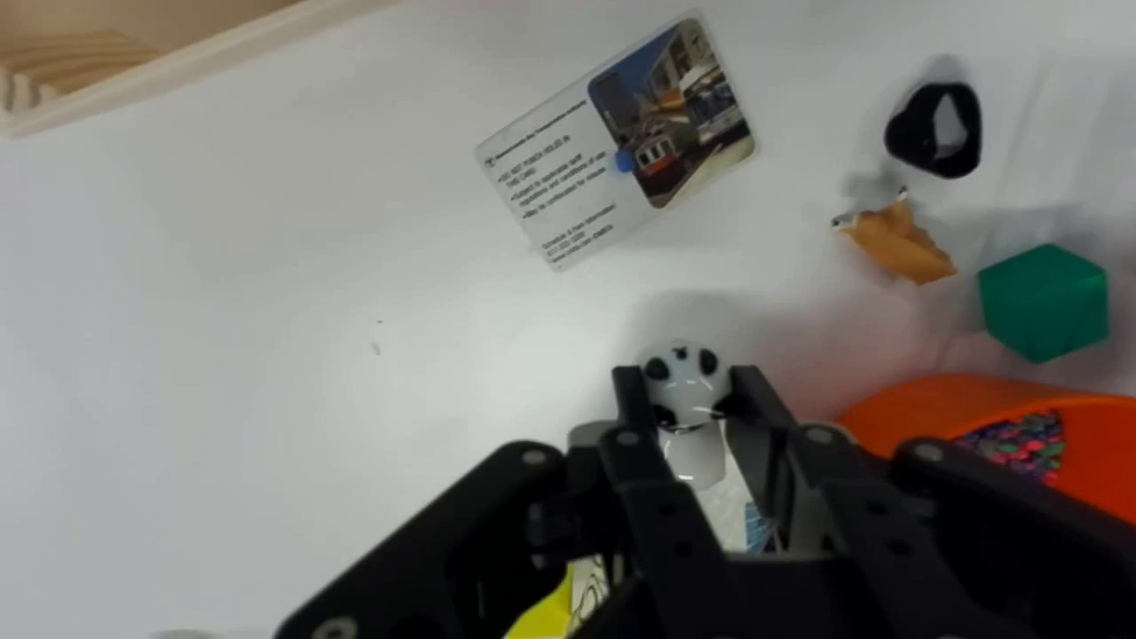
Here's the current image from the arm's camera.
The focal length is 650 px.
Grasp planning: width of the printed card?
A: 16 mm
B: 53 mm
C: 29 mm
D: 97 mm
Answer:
B
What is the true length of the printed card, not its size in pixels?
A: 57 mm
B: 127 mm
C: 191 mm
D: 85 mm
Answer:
D
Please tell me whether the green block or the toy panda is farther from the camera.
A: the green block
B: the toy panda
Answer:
A
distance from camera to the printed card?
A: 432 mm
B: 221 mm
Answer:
B
